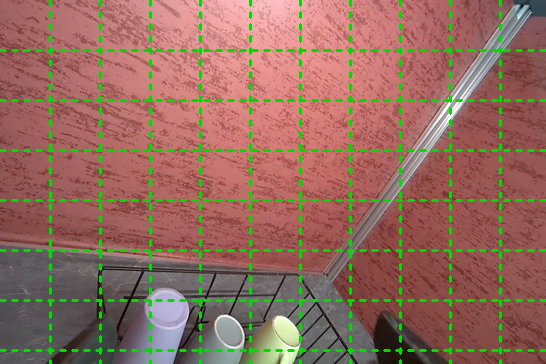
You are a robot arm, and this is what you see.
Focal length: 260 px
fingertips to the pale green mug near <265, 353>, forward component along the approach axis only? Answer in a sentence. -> Moving straight along its axis, the tool tip reaches the level of the pale green mug near <265, 353> after 8 inches.
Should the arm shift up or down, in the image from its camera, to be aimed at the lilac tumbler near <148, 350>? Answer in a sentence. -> For pointing at the lilac tumbler near <148, 350>, the required shift in the wrist image is down.
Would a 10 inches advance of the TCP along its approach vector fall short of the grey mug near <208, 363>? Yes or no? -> no
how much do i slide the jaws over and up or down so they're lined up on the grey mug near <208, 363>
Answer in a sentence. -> To aim the arm at the grey mug near <208, 363>, jog it 2 inches to the left and 12 inches down.
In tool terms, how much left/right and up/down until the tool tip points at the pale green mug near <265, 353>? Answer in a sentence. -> To point right at the pale green mug near <265, 353>, I need to shift 1 inch to the right and 14 inches down.
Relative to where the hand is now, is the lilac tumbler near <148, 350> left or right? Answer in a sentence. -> The lateral correction needed for the lilac tumbler near <148, 350> is to the left.
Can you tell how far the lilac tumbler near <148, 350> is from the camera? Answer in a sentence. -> The camera is separated from the lilac tumbler near <148, 350> by 13 inches.
